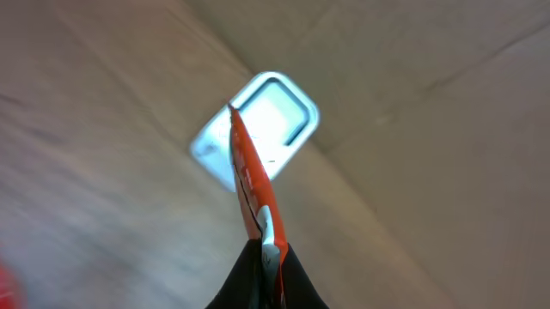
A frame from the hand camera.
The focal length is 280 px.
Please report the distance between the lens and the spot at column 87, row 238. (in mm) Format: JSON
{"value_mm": 255}
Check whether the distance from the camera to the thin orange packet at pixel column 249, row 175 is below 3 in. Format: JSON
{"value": false}
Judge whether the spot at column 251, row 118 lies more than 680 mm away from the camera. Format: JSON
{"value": false}
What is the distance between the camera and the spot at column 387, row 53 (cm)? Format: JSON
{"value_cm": 31.1}
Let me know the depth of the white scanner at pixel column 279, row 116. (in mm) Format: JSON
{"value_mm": 316}
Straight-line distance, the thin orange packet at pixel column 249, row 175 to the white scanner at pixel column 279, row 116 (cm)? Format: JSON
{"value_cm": 21.6}
